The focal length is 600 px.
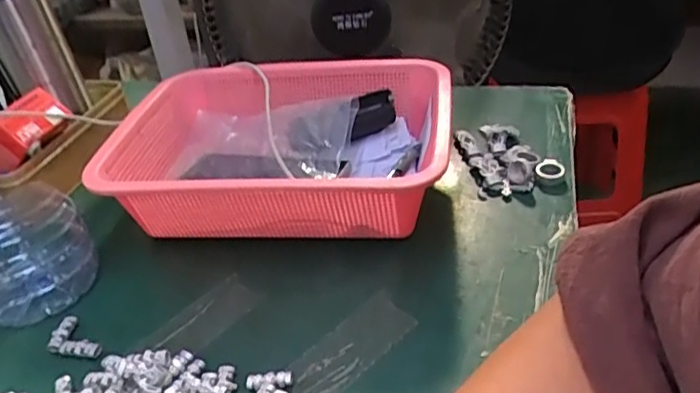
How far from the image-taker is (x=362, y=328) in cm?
43.2

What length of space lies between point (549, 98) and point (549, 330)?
16.38 inches

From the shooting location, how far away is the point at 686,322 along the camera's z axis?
0.261m

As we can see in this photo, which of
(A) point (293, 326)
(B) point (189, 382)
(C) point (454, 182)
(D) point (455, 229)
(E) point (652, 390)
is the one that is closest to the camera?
(E) point (652, 390)

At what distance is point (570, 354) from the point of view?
0.982 feet

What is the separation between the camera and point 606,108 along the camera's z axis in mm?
1231

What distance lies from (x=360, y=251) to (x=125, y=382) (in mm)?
204

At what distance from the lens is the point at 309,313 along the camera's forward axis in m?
0.449

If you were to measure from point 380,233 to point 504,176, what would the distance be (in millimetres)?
138

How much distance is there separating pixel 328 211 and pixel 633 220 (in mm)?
234

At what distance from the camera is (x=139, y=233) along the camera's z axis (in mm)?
541

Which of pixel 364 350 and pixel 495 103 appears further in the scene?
pixel 495 103

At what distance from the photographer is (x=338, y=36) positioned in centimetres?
70.8

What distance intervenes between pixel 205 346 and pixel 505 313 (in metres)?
0.220

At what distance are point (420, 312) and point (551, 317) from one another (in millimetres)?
132

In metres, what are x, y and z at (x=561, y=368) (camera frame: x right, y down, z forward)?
(0.105, 0.085, 0.295)

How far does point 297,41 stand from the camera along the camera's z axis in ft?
2.480

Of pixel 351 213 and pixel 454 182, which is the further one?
pixel 454 182

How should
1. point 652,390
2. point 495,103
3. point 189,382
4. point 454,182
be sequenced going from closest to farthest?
point 652,390
point 189,382
point 454,182
point 495,103

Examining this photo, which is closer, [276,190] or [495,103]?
[276,190]

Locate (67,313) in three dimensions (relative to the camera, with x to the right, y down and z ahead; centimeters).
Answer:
(-22.2, 9.2, 47.1)

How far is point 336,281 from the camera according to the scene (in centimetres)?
47.3

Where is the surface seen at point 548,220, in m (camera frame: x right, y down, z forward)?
(0.170, 0.021, 0.509)
